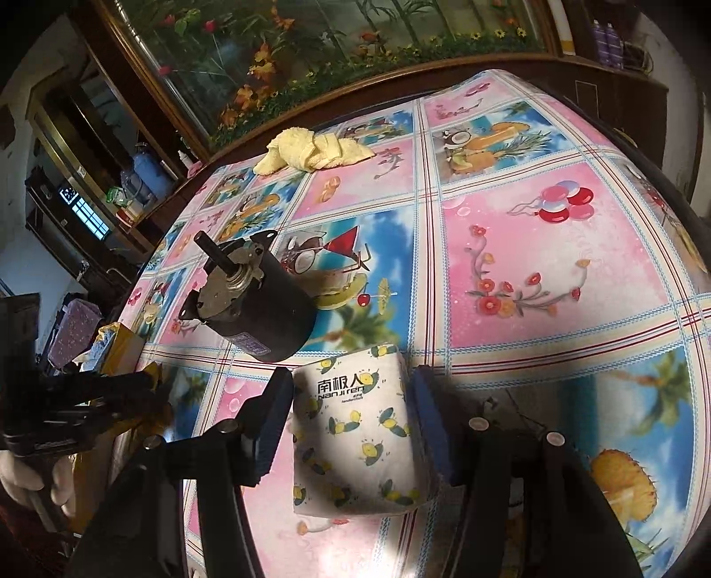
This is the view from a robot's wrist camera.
1. Could you estimate how far the spot at column 217, row 130 is from the camera?
113.0 centimeters
2. Of the spot at column 416, row 166 and the spot at column 274, row 104, which is a longer way from the camera?
the spot at column 274, row 104
3. The spot at column 324, row 451 vs the spot at column 554, row 253: is the first one nearer the camera? Return a boolean.
true
